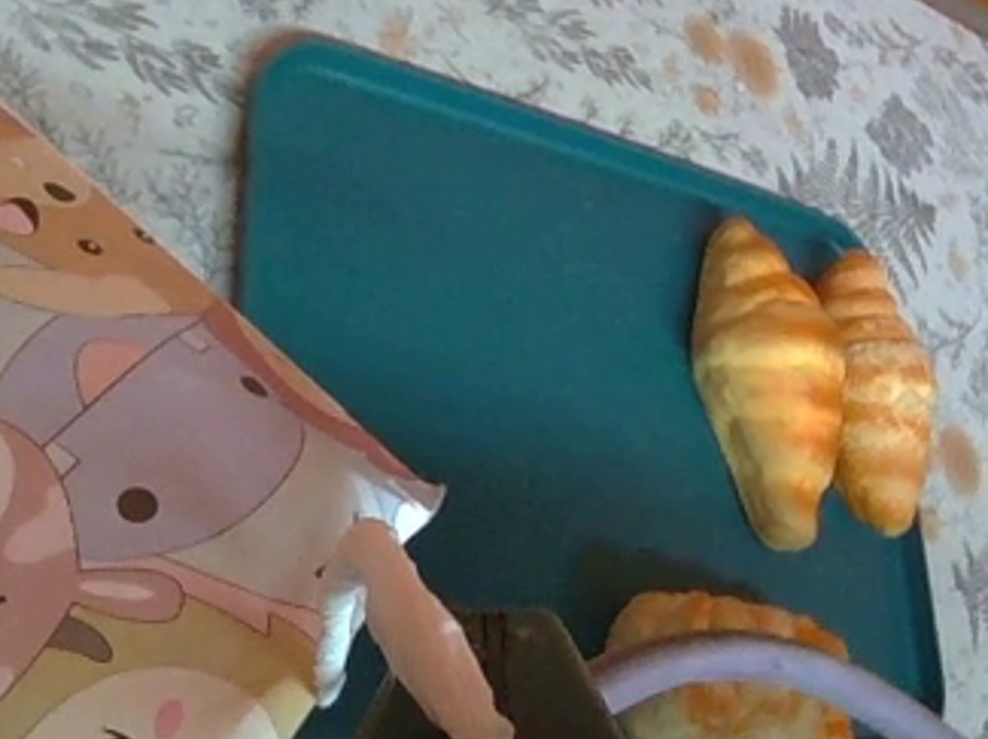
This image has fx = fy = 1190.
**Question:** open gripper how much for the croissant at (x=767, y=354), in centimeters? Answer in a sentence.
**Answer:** Measured across, the croissant at (x=767, y=354) comes to 6.5 centimeters.

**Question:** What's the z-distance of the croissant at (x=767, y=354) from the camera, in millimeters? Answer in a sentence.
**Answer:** The camera is separated from the croissant at (x=767, y=354) by 516 millimeters.

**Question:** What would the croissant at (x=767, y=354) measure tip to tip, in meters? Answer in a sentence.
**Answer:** The longest measurement of the croissant at (x=767, y=354) is around 0.126 meters.

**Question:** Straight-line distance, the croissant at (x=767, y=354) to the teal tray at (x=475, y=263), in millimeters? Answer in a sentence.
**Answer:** Measured point to point, the croissant at (x=767, y=354) and the teal tray at (x=475, y=263) are 136 millimeters apart.

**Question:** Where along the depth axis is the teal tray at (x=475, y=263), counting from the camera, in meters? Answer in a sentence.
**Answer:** Measured from the camera, the teal tray at (x=475, y=263) is 0.488 meters away.

